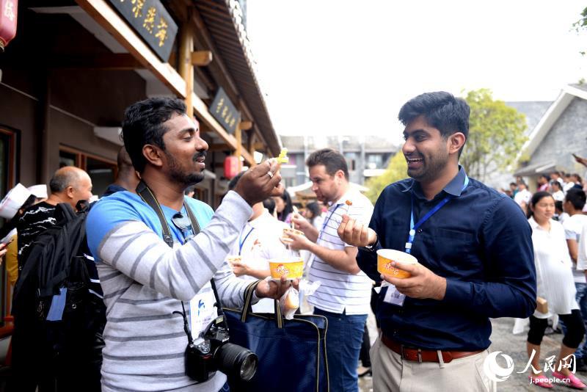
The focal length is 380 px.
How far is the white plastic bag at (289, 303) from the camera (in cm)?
187.1
